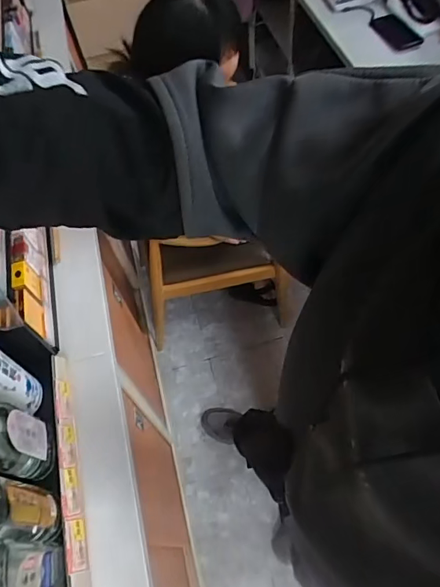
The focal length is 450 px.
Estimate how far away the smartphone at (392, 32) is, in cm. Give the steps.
Edge pixels: (373, 17), (410, 49)
Actual size across the view ≈ 13.3 cm
Size in the image = √((410 - 373)² + (49 - 17)²) = 49 px
Depth = focal length · actual size / size in the image = 450 · 13.3 / 49 = 122.1 cm
